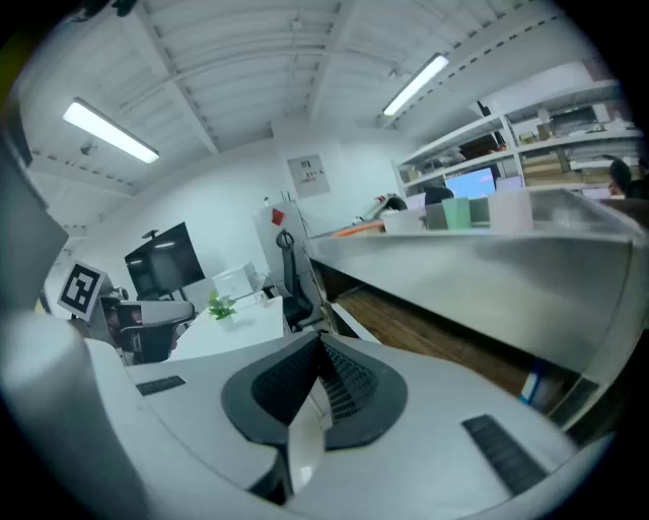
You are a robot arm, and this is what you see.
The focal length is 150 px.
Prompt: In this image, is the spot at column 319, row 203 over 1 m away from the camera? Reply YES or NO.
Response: YES.

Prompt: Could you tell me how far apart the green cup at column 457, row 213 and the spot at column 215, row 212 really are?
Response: 2.50 m.

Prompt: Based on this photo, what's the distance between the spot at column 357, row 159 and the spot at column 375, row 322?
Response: 2.64 m.

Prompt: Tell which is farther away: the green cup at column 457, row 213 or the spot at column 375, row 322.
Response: The spot at column 375, row 322.

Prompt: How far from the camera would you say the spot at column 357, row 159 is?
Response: 2.28 m.

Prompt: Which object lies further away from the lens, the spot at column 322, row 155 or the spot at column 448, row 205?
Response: The spot at column 322, row 155.

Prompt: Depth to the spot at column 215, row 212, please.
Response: 1.90 m.

